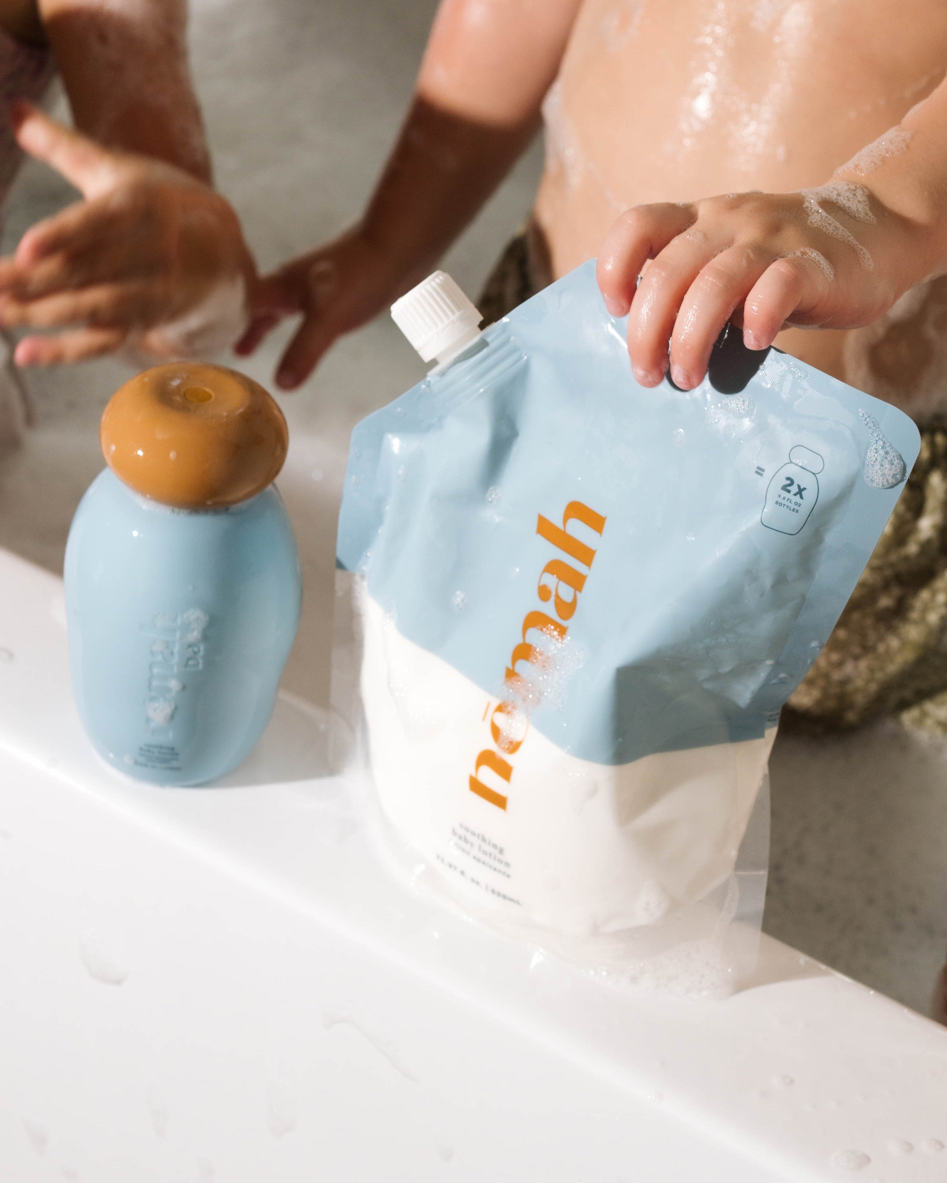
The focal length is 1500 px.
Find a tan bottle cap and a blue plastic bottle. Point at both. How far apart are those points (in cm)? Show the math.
Tan bottle cap: at (194, 435), depth ≈ 48.2 cm
Blue plastic bottle: at (182, 576), depth ≈ 50.1 cm
Offset across the image ≈ 4.6 cm
Depth offset = 50.1 − 48.2 = 1.9 cm
Total distance = √(offset across the image² + depth offset²) = √(4.6² + 1.9²) = 5.0 cm
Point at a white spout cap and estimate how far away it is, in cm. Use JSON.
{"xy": [437, 318], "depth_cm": 50.6}
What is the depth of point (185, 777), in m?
0.556
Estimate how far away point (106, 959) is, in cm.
57.5
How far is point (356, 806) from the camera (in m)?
0.575
